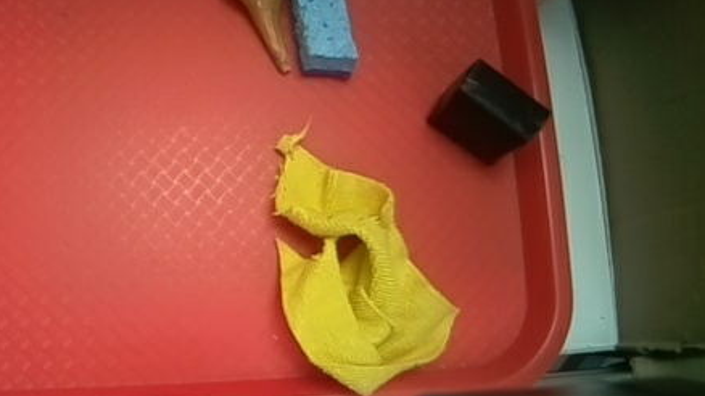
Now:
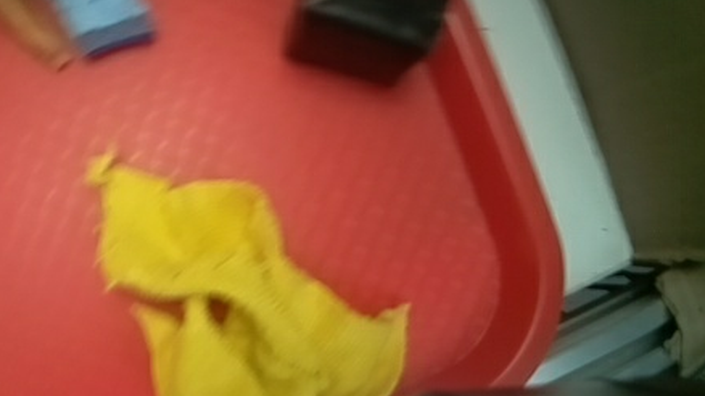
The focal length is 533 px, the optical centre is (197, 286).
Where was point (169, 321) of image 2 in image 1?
[303, 254]
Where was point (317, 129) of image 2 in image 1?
[433, 174]
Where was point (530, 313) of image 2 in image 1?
[540, 343]
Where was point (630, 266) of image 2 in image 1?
[613, 350]
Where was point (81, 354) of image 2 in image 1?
[226, 260]
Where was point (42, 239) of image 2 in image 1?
[230, 173]
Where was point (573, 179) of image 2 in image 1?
[590, 273]
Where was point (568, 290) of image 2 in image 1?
[567, 346]
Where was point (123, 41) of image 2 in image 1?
[332, 71]
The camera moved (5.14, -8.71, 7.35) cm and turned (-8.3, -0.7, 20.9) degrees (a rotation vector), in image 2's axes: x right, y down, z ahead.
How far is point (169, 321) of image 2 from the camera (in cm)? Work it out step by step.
Match in image 1: (303, 254)
Lens distortion: small
With the camera's turn undone = (303, 254) rotated by (8.3, 0.7, -20.9) degrees = (279, 139)
Shift in y = 139 - 321 = -182 px
Pixels from centre = 139 - 286 = -147 px
Depth = (focal length · move down - pixels from centre · move ahead) / shift = (533 · (-8.71) - (-147) · 7.35) / (-182) = (-4642.43 - (-1080.45)) / (-182) = -3561.98 / (-182) = 19.6 cm
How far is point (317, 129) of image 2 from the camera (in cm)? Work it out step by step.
Match in image 1: (433, 174)
Lens distortion: small
With the camera's turn undone = (433, 174) rotated by (8.3, 0.7, -20.9) degrees = (380, 7)
Shift in y = 7 - 129 = -122 px
Pixels from centre = 7 - 286 = -279 px
Depth = (focal length · move down - pixels from centre · move ahead) / shift = (533 · (-8.71) - (-279) · 7.35) / (-122) = (-4642.43 - (-2050.65)) / (-122) = -2591.78 / (-122) = 21.2 cm
